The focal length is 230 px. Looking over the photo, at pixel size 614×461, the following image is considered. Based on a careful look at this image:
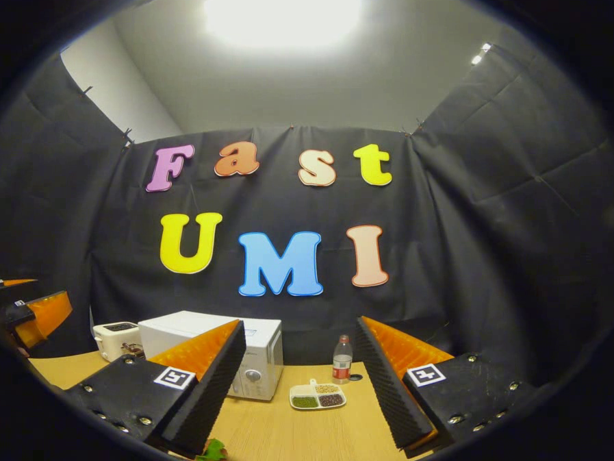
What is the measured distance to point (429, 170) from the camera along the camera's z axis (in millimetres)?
949

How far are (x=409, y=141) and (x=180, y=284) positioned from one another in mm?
1468

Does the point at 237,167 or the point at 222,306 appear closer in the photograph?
the point at 222,306

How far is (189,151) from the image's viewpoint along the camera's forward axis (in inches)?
40.11

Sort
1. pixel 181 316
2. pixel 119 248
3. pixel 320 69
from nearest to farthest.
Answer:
pixel 181 316 < pixel 119 248 < pixel 320 69

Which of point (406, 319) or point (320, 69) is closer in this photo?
point (406, 319)

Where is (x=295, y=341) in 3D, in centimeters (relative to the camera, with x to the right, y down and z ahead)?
(-4.3, 50.6, 77.9)

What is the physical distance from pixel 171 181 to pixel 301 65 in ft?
5.730

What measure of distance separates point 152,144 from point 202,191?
1.936 ft

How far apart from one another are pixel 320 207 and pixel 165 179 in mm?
824

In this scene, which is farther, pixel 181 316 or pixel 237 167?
pixel 237 167

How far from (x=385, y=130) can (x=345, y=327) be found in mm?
1227

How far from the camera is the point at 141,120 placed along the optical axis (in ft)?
5.065

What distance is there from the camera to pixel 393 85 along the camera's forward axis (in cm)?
166.7

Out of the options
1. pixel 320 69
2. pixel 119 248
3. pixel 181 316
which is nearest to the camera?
pixel 181 316

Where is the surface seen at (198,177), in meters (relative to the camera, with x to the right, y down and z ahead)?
(-0.541, -0.301, 0.978)

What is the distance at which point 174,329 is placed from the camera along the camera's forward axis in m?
0.498

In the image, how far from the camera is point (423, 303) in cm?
80.2

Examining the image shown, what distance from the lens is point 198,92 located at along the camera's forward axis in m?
1.746

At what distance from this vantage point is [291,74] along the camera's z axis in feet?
5.462

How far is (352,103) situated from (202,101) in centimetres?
170.4

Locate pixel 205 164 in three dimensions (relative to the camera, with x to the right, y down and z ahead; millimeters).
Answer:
(-527, -393, 1005)

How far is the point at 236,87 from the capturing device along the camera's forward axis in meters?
1.791
